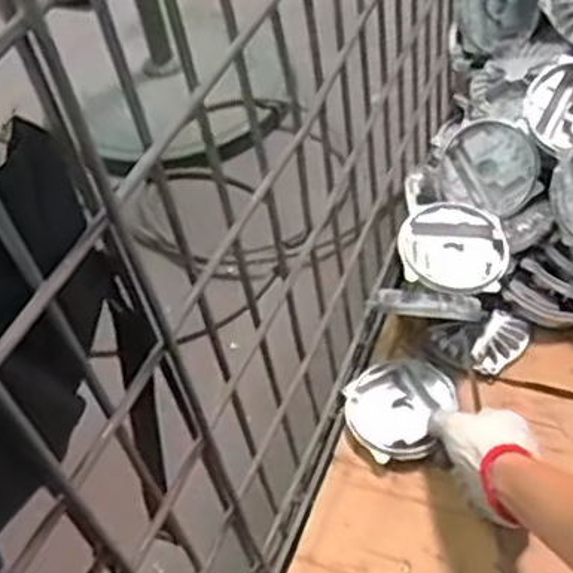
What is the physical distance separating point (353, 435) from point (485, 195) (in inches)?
12.46

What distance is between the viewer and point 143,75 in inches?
55.80

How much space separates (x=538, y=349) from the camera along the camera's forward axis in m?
0.835

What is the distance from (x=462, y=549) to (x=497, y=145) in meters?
0.428

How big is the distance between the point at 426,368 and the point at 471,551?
0.608ft

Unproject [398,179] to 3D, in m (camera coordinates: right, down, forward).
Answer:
(0.118, -0.112, 0.888)

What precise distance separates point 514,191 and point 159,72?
0.730 metres

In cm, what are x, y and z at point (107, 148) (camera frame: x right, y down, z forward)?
(-28.3, -21.9, 138.1)

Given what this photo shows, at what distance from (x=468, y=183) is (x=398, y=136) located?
105mm

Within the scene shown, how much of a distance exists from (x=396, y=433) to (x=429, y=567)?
0.132 meters

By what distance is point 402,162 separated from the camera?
89.2 centimetres

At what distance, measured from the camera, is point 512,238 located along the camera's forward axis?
0.858 metres

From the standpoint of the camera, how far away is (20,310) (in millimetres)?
372

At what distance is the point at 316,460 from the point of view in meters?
0.783

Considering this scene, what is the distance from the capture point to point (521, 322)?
850mm

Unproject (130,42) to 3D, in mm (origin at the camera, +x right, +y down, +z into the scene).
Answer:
(-253, -397, 1423)

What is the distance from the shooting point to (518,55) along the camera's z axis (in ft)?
3.130

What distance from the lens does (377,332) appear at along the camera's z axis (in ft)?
2.935
